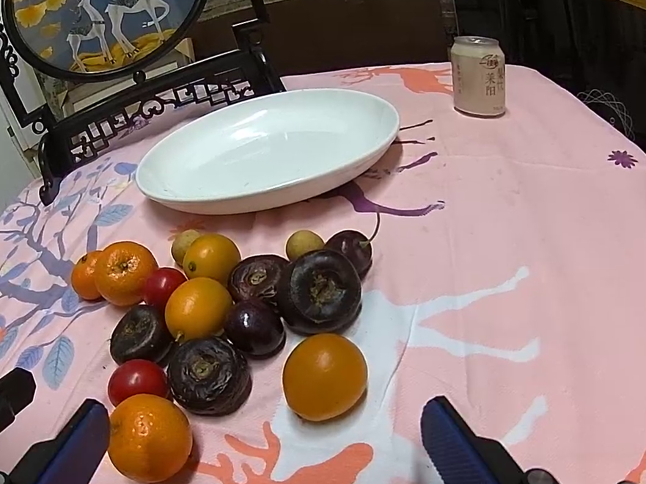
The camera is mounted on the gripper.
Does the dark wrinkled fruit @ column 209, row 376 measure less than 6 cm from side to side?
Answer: yep
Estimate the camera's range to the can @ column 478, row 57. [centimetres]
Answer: I'd say 29.2 cm.
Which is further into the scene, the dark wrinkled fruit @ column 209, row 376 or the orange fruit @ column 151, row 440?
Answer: It would be the dark wrinkled fruit.
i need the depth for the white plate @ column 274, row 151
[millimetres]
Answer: Looks like 360 mm.
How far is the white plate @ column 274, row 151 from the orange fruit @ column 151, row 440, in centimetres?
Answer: roughly 30.5 cm
